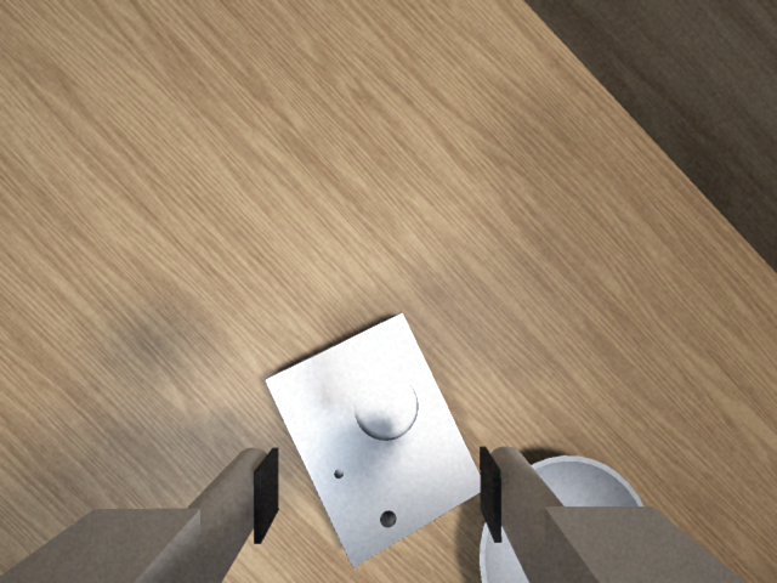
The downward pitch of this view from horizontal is 80 deg.
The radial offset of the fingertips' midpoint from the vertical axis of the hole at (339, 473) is 2.7 cm.
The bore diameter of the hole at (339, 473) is 0.5 cm.
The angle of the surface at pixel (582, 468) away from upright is 37 deg.
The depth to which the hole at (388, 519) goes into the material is 1.6 cm.
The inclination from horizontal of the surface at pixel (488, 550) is 50 deg.
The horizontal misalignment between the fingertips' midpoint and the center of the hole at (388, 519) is 5.1 cm.
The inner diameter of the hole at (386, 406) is 3.5 cm.
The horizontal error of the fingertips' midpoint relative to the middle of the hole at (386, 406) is 1.7 cm.
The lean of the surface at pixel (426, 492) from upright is 90 deg.
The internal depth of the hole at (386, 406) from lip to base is 0.4 cm.
